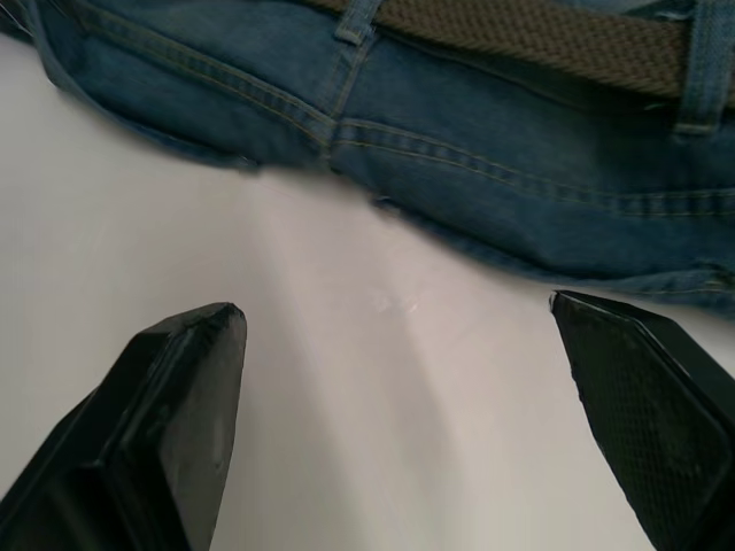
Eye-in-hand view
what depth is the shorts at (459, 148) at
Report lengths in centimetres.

Roughly 17.8 centimetres.

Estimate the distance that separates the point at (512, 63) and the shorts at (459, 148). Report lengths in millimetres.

Looks like 36 millimetres.

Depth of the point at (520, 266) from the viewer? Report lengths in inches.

It's 7.5 inches away.

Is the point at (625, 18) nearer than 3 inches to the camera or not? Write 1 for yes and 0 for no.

0

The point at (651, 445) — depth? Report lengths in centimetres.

6.8 centimetres, roughly.

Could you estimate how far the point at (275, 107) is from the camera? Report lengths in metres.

It's roughly 0.182 metres from the lens.

